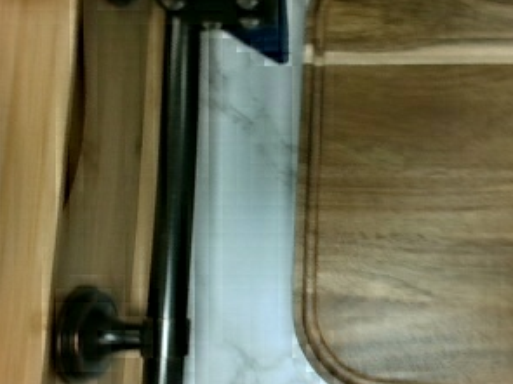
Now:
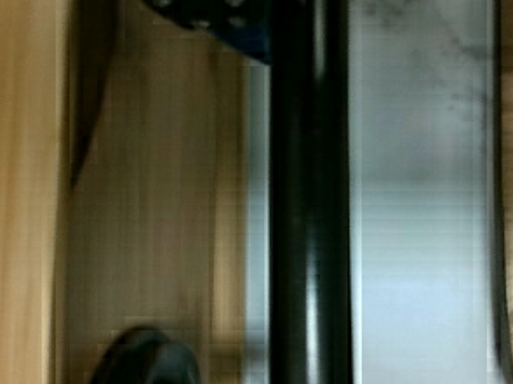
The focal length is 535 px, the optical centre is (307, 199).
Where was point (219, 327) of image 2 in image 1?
[134, 299]
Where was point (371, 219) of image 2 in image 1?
[229, 240]
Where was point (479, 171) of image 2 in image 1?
[290, 214]
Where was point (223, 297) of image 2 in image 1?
[137, 283]
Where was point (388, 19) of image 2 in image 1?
[245, 125]
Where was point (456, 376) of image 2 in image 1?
[270, 330]
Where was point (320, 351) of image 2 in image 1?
[171, 295]
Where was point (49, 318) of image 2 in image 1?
[52, 268]
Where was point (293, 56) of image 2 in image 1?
[166, 161]
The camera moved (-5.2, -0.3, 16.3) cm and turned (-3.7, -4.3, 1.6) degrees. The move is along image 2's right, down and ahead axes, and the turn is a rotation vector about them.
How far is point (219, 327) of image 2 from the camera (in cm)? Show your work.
Same point in image 1: (134, 299)
Lens distortion: small
Corrected for the turn = (134, 299) rotated by (3.7, 4.3, -1.6) degrees = (181, 266)
Shift in y = 266 - 327 = -61 px
Pixels from centre = 266 - 199 = 67 px
Depth = (focal length * move down - pixels from centre * move ahead) / shift = (535 * (-0.3) - 67 * 16.3) / (-61) = (-160.5 - 1092.1) / (-61) = -1252.6 / (-61) = 20.5 cm
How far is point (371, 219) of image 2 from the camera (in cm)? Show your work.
Same point in image 1: (229, 240)
Lens distortion: small
Corrected for the turn = (229, 240) rotated by (3.7, 4.3, -1.6) degrees = (270, 207)
Shift in x = 270 - 371 = -101 px
Pixels from centre = 270 - 307 = -37 px
Depth = (focal length * move right - pixels from centre * move ahead) / shift = (535 * (-5.2) - (-37) * 16.3) / (-101) = (-2782 - (-603.1)) / (-101) = -2178.9 / (-101) = 21.6 cm
